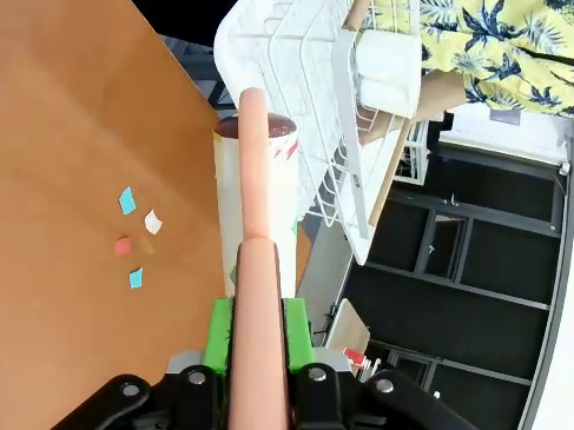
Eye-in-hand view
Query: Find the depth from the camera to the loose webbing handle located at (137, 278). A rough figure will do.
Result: No loose webbing handle in view.
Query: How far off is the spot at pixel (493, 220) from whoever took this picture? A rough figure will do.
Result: 192 inches.
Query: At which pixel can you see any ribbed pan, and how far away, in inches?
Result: Not in view.
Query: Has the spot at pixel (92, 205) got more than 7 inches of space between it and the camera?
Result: Yes.
